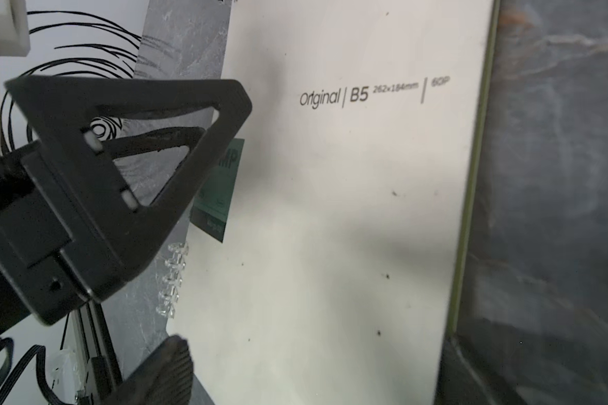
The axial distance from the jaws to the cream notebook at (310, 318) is 1.2in.
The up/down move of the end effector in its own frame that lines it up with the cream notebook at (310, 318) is 1.0in down.
